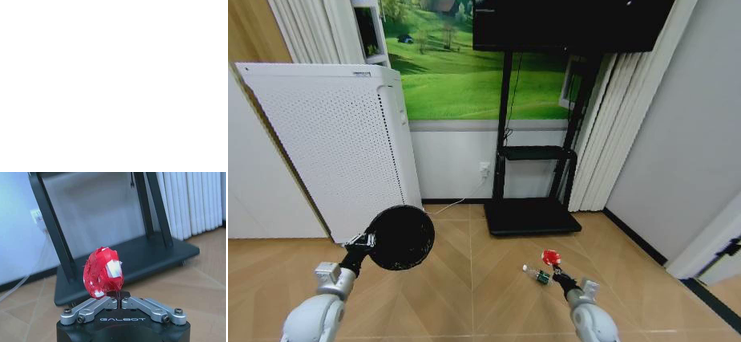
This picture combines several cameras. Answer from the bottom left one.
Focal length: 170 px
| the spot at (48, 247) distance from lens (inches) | 41.6 |
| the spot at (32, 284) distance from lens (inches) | 43.2 |
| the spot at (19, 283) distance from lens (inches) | 42.7 |
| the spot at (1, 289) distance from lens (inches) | 42.4 |
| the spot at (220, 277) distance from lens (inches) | 27.6 |
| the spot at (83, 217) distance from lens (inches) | 40.6 |
